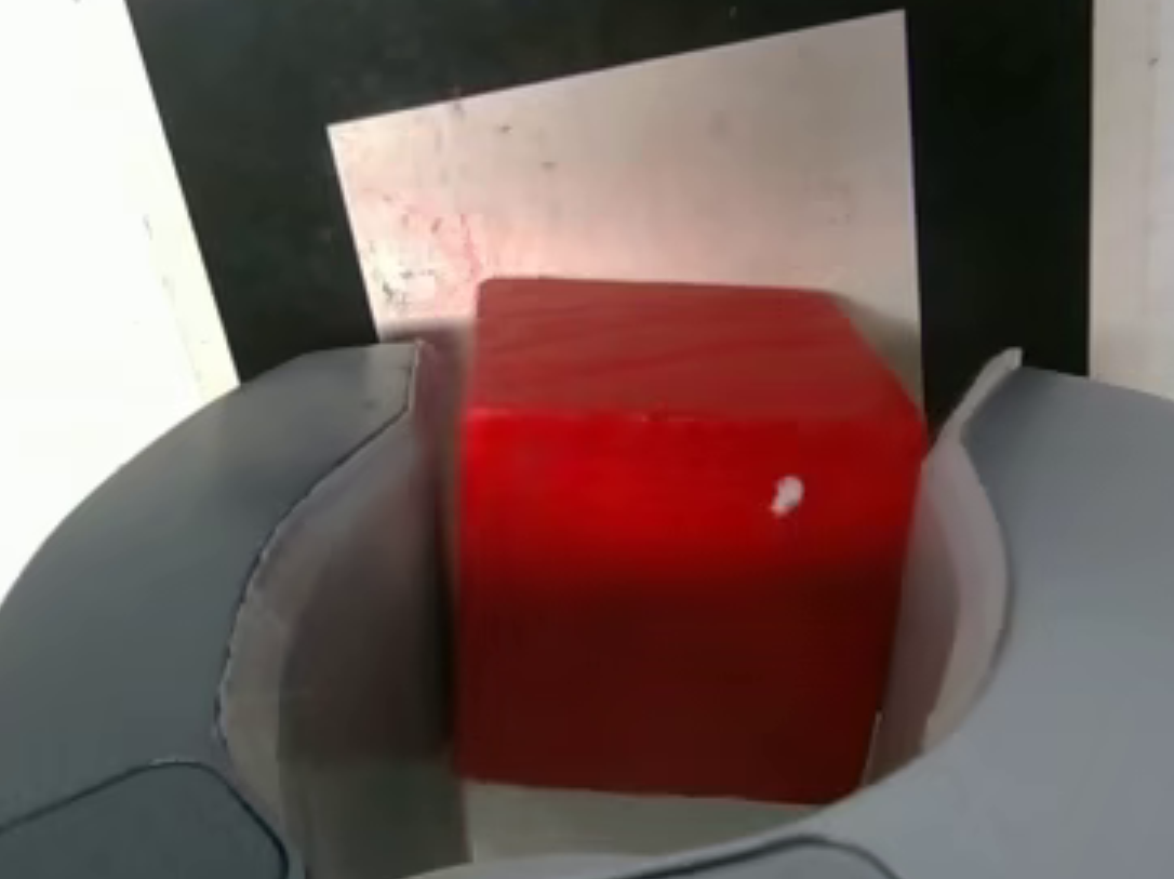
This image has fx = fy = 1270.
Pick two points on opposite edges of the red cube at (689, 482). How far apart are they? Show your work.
True size: about 5.4 cm
Edge pixels: (671, 792), (701, 287)
Size in pixels = sqrt((701 - 671)^2 + (792 - 287)^2) = 506 px
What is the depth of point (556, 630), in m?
0.114
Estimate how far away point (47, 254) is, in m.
0.149
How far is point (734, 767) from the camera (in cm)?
11.8
